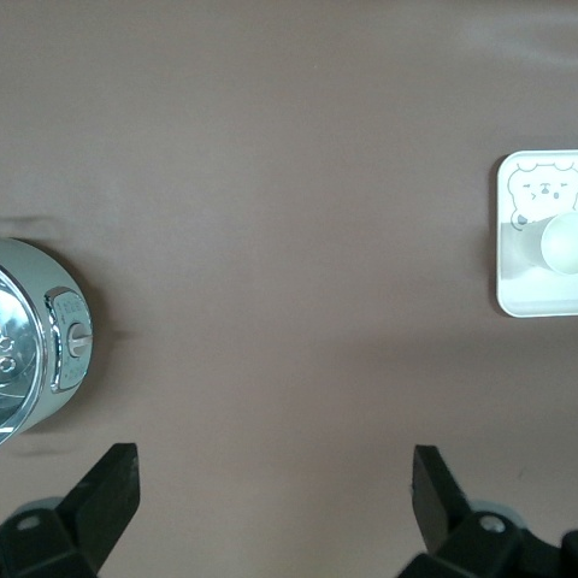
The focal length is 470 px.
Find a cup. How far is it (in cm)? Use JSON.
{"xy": [572, 241], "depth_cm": 56.8}
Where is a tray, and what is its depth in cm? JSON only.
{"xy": [530, 289], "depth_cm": 63.6}
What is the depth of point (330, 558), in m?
0.669
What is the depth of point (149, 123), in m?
0.606
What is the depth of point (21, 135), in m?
0.602
